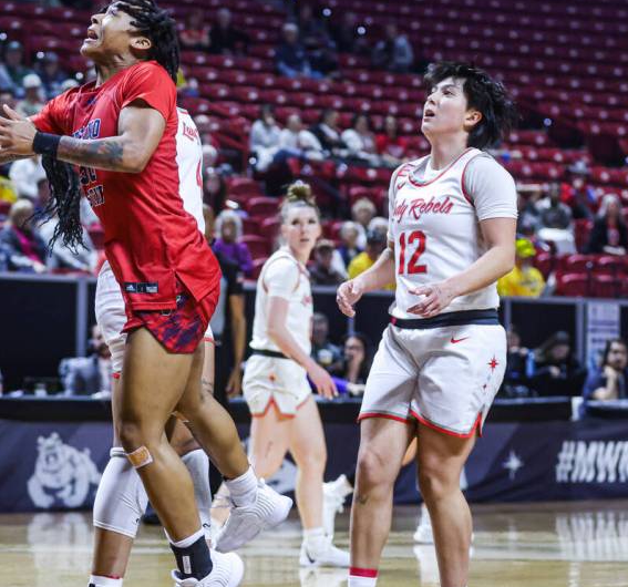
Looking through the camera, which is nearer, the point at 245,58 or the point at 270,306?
the point at 270,306

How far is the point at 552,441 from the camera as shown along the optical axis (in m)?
14.2

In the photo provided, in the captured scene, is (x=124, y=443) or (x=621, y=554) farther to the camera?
(x=621, y=554)

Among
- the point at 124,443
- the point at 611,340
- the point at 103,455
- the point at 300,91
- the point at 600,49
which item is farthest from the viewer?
the point at 600,49

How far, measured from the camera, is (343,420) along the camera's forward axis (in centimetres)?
1278

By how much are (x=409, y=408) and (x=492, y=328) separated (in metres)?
0.42

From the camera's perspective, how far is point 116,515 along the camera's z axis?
5.33 meters

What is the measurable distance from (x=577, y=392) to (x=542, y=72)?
12697mm

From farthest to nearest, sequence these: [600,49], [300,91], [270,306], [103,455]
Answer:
[600,49] > [300,91] > [103,455] > [270,306]

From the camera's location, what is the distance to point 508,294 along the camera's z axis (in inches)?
656

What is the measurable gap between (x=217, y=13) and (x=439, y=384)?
19.5m

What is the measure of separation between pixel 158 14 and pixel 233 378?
17.2ft

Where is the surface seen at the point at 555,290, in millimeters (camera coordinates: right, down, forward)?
(2782, -33, 18141)

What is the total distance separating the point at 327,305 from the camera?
15003mm

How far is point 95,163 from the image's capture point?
4881mm

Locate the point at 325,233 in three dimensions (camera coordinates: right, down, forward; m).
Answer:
(0.13, -0.69, 17.85)

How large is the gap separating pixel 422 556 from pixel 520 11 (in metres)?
21.2

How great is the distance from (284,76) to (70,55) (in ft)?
13.4

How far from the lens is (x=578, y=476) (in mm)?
14380

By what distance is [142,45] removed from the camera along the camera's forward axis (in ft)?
17.7

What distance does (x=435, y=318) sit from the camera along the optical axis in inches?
223

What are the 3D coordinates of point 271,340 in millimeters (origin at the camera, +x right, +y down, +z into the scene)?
(-234, 261, 8705)

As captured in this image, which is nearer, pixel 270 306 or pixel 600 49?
pixel 270 306
